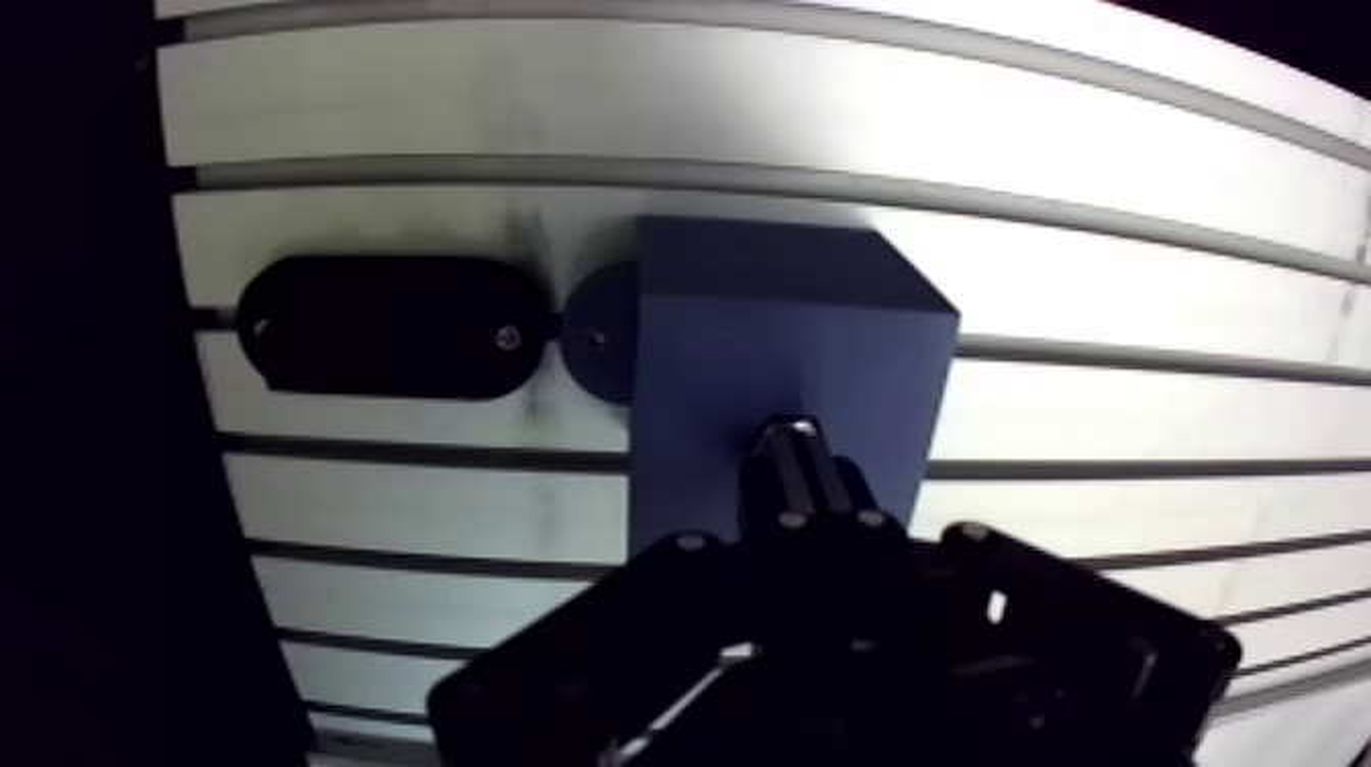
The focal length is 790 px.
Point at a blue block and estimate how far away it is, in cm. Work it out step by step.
Pixel: (786, 337)
Endpoints: (635, 385), (945, 385)
Span in pixels = 945 − 635 = 310 px
True span ≈ 7.4 cm
Depth = focal length × true span / span in pixels = 790 × 7.4 / 310 = 18.9 cm
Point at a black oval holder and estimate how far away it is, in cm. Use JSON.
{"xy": [390, 327], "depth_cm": 23.1}
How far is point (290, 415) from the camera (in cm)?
25.7
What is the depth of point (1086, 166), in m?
0.222
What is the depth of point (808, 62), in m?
0.209
